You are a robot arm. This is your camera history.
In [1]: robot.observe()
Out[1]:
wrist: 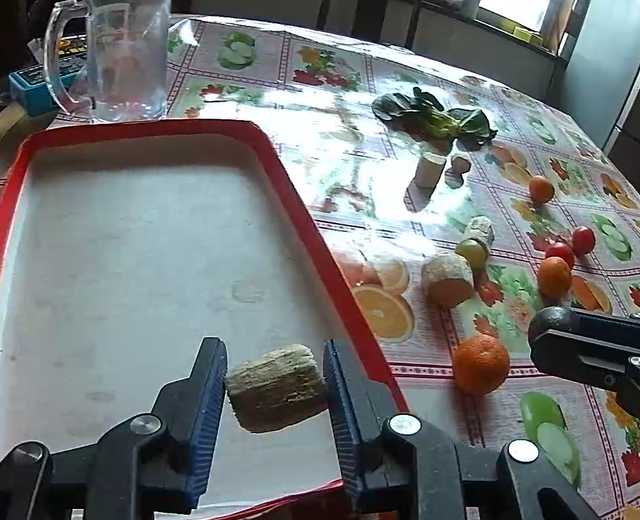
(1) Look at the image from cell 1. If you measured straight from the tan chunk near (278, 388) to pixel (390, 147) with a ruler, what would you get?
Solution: roughly 14.6 inches
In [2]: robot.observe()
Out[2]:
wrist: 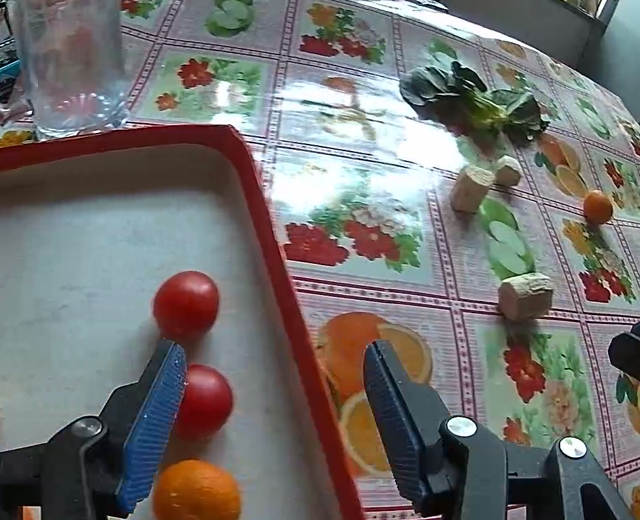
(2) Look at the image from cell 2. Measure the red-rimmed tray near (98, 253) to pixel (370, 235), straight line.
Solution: roughly 6.6 inches
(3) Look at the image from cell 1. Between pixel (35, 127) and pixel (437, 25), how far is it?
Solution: roughly 64.3 inches
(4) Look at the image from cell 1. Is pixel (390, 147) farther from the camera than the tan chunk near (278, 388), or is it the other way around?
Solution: pixel (390, 147)
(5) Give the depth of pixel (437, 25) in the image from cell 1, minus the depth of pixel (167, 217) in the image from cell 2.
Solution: 48.3 inches
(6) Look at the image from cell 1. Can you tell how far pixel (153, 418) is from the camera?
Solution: roughly 3.0 inches
